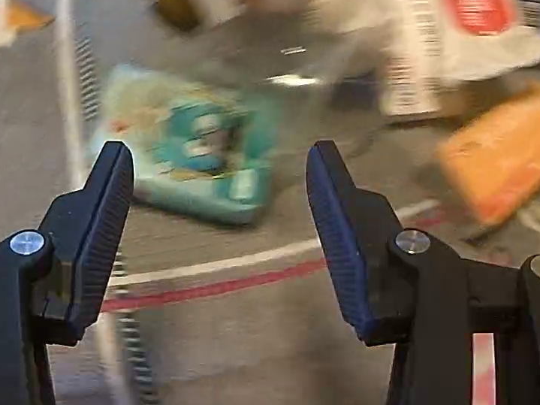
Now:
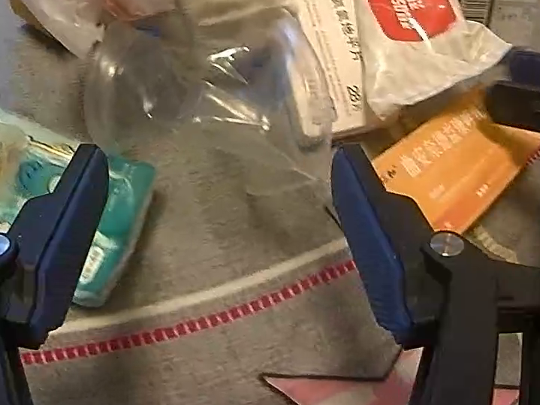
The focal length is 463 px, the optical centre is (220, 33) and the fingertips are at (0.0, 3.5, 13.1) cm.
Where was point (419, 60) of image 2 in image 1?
[485, 57]
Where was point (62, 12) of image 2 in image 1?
out of view
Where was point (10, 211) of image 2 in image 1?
[169, 153]
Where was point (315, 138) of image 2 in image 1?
[401, 117]
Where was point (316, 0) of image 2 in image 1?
[403, 3]
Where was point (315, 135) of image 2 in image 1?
[401, 114]
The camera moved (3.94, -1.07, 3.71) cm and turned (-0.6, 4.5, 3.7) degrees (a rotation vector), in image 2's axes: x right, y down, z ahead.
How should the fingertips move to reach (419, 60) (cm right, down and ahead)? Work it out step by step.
Match in image 1: (485, 57)
Lens distortion: too large to triangulate
Depth ≈ 18.9 cm
Right of the camera ≈ 8.7 cm
Down from the camera ≈ 1.2 cm
Offset = (right, down, depth) - fingertips = (8.7, 1.2, 18.9) - (0.0, 3.5, 13.1) = (8.7, -2.3, 5.8) cm
Is that point where the fingertips would close? no
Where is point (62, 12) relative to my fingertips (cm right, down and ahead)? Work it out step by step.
Match in image 1: out of view, so can't triangulate
Depth ≈ 15.0 cm
Right of the camera ≈ -5.4 cm
Down from the camera ≈ -0.7 cm
Offset = (right, down, depth) - fingertips = (-5.4, -0.7, 15.0) - (0.0, 3.5, 13.1) = (-5.4, -4.2, 1.9) cm
Is that point where the fingertips would close? no
